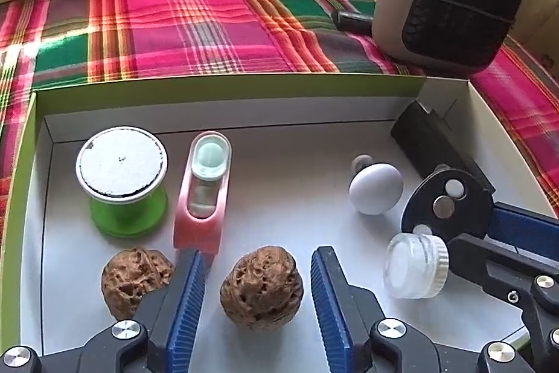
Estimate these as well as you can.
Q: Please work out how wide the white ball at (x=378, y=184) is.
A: About 26 mm, judging by the image.
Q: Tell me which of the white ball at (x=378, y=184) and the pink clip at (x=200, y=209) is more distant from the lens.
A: The white ball is the farther one.
